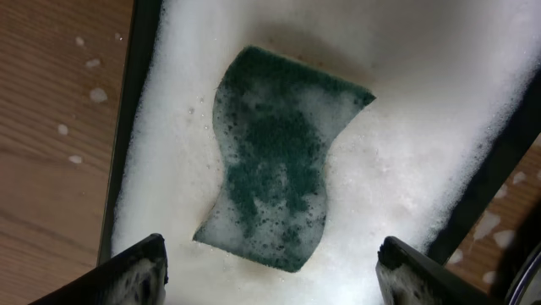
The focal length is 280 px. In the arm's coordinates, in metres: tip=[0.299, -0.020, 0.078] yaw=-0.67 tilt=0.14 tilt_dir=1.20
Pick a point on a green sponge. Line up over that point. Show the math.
Green sponge: at (275, 165)
Where the gripper would land: (275, 176)
Error right in the image ≈ -0.001 m
Error up in the image ≈ 0.007 m
Image right, in the arm's axes = (cos(yaw), sin(yaw)) = (cos(-0.67), sin(-0.67)) = (0.784, -0.621)
Image up, in the arm's axes = (-sin(yaw), cos(yaw)) = (0.621, 0.784)
Move = error right · image right + error up · image up = -0.001 · (0.784, -0.621) + 0.007 · (0.621, 0.784) = (0.004, 0.006) m
Goal = tip + move = (0.299, -0.020) + (0.004, 0.006) = (0.303, -0.014) m
Distance to move = √(0.004² + 0.006²) = 0.007 m
Lined up to begin with (within 0.02 m)? 0.007 < 0.02, so yes
